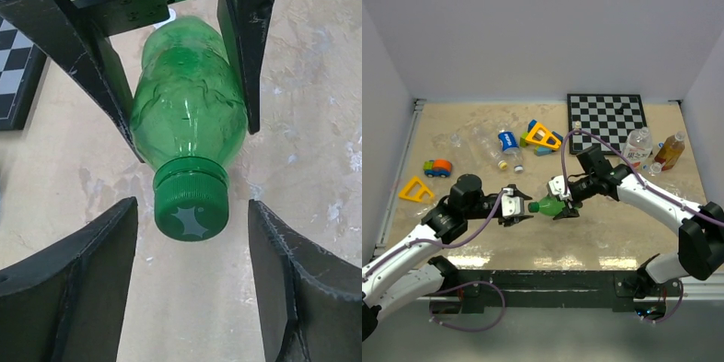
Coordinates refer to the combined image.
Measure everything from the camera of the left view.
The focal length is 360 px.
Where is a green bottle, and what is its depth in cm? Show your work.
Pixel: (188, 103)
Endpoints: (131, 119), (244, 137)
Apparent span = sqrt((244 - 131)^2 + (137 - 119)^2) = 114 px
True span ≈ 5.6 cm
Distance from the camera = focal length * true span / apparent span = 360 * 5.6 / 114 = 17.7 cm
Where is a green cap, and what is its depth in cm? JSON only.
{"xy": [192, 216], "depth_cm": 13.6}
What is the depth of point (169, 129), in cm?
15.7
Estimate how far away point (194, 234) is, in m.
0.14
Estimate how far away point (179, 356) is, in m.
0.29
